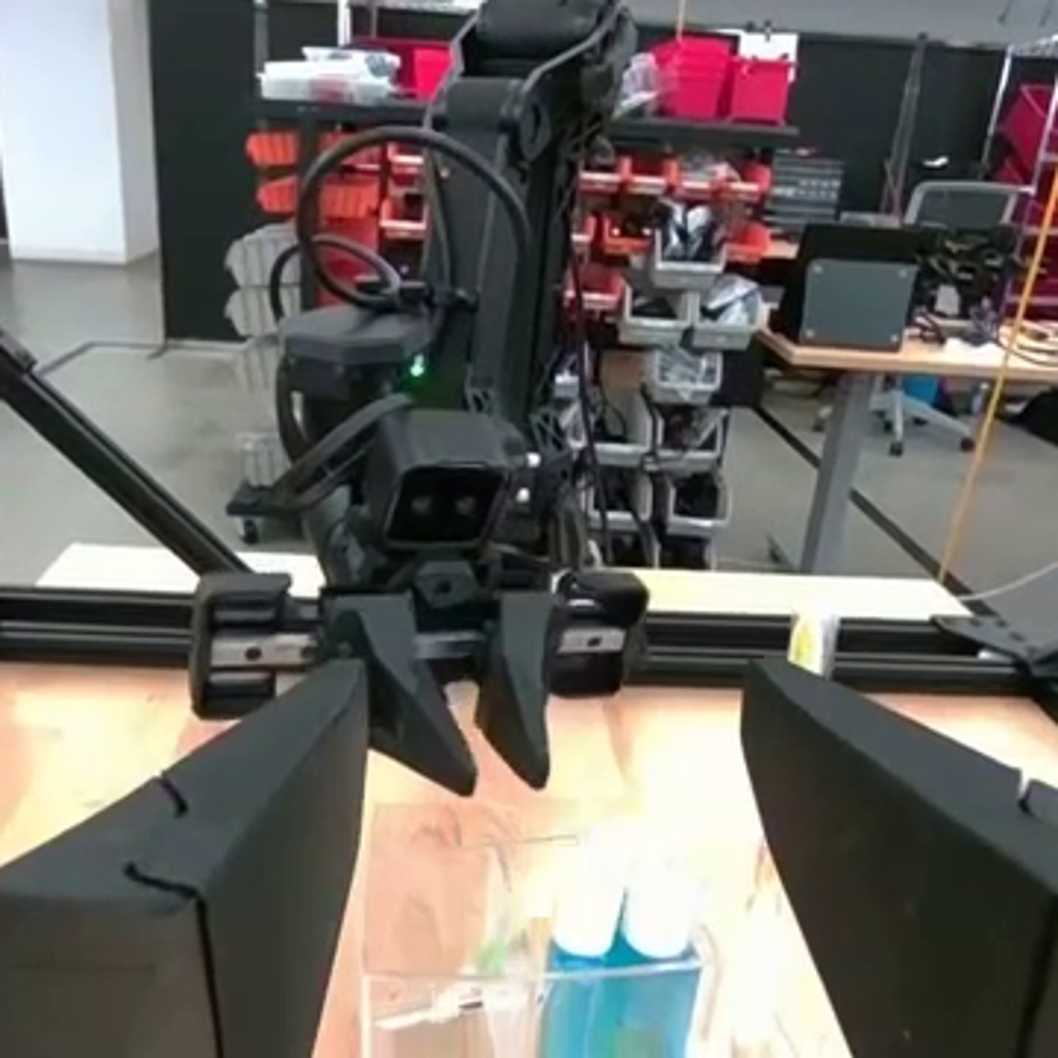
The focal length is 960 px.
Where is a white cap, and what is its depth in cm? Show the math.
Position in the image: (656, 909)
Opposite edges: (658, 868), (658, 959)
Span in pixels = 959 - 868 = 91 px
Physical span ≈ 3.2 cm
Depth = focal length * physical span / span in pixels = 960 * 3.2 / 91 = 33.8 cm
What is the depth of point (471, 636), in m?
0.373
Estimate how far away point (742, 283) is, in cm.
208.4
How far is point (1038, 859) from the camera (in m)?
0.062
